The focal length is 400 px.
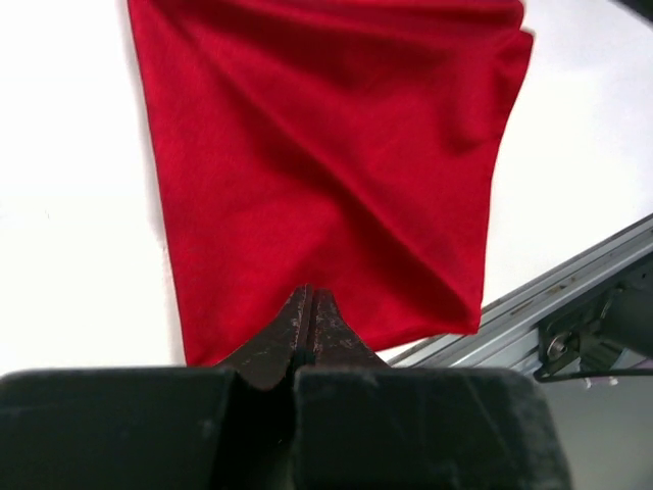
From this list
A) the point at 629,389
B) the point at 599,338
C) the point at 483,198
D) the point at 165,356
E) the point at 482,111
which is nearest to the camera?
the point at 165,356

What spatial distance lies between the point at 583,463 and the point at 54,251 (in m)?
0.637

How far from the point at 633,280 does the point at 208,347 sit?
0.456 meters

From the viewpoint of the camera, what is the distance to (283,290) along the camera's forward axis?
0.255 meters

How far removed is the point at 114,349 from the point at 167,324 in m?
0.031

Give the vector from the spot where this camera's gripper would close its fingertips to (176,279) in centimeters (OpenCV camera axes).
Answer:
(-8.0, 0.0, 7.4)

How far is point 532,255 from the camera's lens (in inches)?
14.06

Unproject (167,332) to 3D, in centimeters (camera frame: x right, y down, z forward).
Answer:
(-9.6, 4.8, 23.6)

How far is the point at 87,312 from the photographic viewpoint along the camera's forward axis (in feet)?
0.701

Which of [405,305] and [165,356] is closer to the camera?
[165,356]

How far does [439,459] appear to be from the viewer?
0.029 meters

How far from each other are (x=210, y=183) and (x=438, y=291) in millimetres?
184

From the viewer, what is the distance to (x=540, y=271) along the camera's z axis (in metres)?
0.369

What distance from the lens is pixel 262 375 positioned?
0.071 metres

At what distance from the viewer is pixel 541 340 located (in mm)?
402

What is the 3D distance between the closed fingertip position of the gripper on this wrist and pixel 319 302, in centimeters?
2.7

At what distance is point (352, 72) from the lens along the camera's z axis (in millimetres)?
230

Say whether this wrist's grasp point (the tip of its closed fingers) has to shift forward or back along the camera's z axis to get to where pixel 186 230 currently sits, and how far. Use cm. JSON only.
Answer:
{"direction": "forward", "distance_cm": 7.0}

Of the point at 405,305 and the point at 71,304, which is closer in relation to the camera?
the point at 71,304

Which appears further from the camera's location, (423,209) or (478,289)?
(478,289)

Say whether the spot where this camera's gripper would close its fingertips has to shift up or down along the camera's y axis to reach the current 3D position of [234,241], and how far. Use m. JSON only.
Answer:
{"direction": "up", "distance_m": 0.022}

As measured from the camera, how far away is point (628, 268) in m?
0.433

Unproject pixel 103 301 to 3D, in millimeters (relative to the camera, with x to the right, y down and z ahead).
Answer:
(-123, 28, 216)

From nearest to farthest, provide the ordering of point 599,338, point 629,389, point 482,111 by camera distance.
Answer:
point 482,111, point 599,338, point 629,389

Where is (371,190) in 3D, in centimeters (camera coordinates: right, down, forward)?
(2.8, -3.9, 26.1)

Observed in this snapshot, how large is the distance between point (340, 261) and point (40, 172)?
0.171 m

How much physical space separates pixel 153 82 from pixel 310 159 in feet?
0.298
